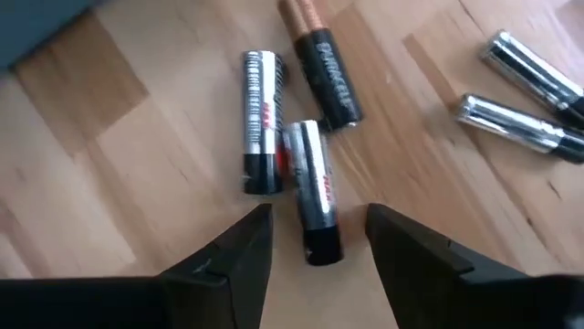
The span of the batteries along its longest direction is 5.0 centimeters.
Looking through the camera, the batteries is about 10.0 centimeters away.
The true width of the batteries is 1.3 centimeters.
